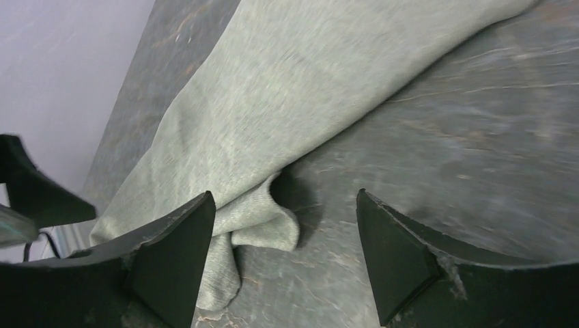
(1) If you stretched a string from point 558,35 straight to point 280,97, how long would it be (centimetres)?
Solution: 18.3 centimetres
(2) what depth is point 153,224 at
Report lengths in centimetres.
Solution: 10.1 centimetres
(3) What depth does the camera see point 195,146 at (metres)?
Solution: 0.301 metres
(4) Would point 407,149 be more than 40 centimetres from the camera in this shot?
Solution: no
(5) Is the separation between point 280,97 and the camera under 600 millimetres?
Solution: yes
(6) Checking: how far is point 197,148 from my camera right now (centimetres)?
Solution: 29.7 centimetres
